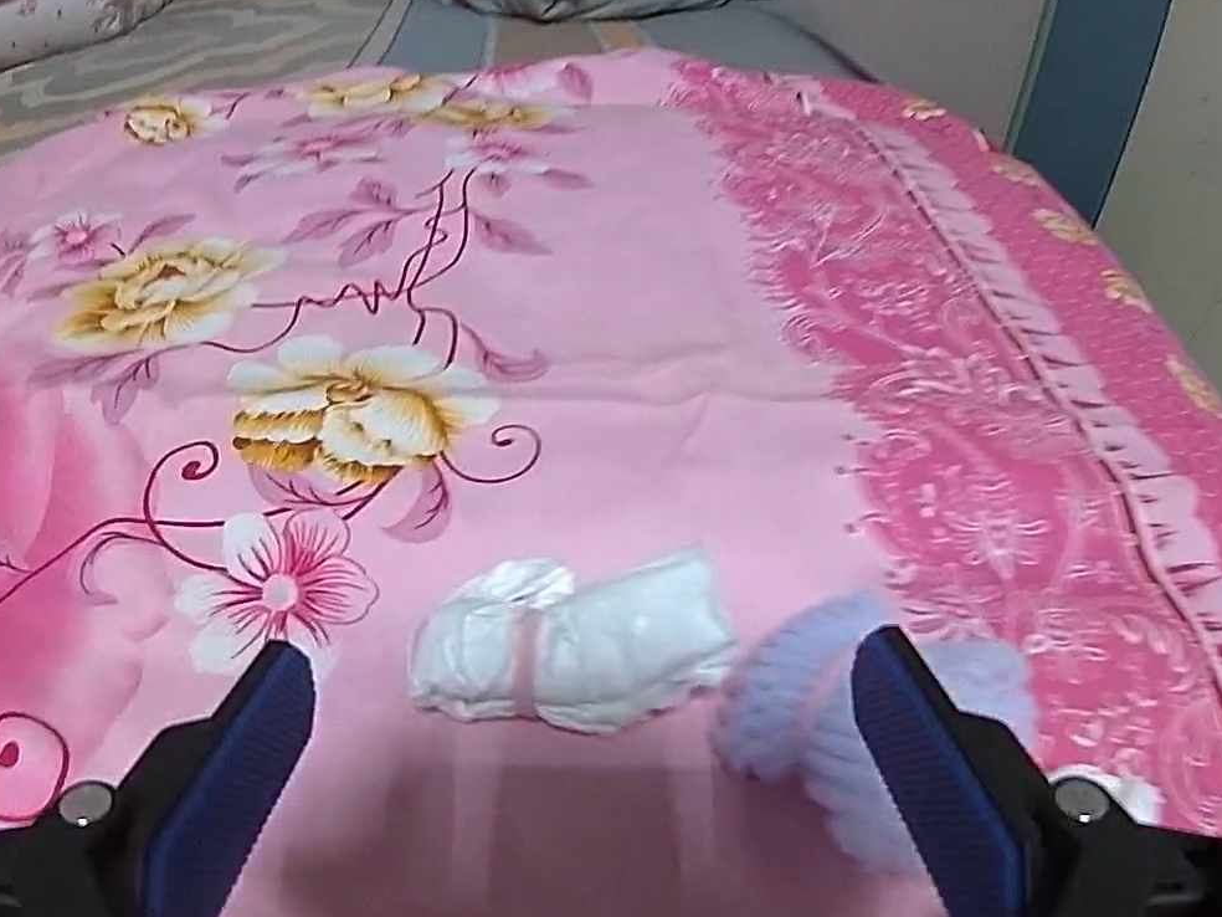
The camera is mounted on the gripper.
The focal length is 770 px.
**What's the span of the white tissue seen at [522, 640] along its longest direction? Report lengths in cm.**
Approx. 8.2 cm.

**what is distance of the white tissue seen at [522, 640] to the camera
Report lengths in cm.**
Approx. 18.6 cm.

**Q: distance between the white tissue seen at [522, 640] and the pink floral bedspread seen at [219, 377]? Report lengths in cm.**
Approx. 17.5 cm.

